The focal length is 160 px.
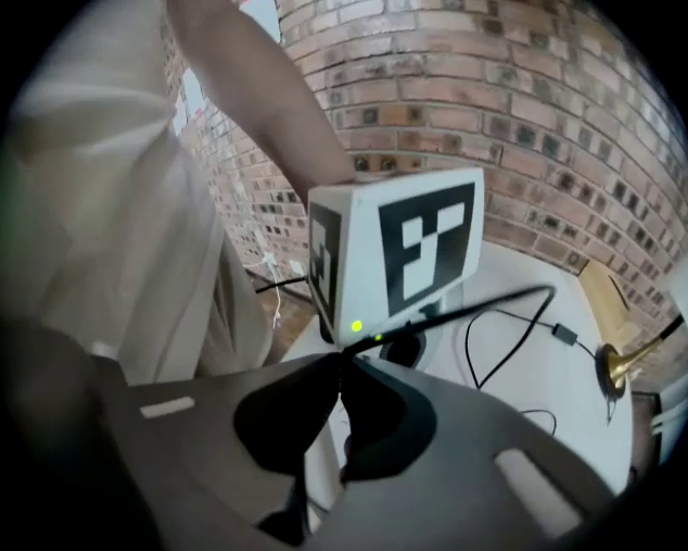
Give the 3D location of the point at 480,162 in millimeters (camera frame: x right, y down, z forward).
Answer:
(307, -254, 256)

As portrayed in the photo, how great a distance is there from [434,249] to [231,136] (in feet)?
2.970

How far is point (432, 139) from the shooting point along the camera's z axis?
0.279m

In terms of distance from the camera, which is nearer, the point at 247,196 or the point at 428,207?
the point at 428,207

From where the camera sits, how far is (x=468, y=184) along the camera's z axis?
67 mm

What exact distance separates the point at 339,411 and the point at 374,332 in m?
0.157

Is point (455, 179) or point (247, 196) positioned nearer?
point (455, 179)

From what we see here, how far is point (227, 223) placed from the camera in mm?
1036

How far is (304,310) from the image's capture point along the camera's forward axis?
4.441ft

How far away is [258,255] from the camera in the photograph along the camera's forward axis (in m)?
1.116

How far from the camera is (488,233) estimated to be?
1.137ft

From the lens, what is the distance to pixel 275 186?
59.9cm

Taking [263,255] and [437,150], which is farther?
[263,255]

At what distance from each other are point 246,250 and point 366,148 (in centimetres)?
115.3

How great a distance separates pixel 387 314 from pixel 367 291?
0.89 inches

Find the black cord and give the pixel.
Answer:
(492, 301)

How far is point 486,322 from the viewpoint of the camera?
21.6 cm

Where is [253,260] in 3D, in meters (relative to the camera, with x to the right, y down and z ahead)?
(-0.733, -0.121, 1.222)
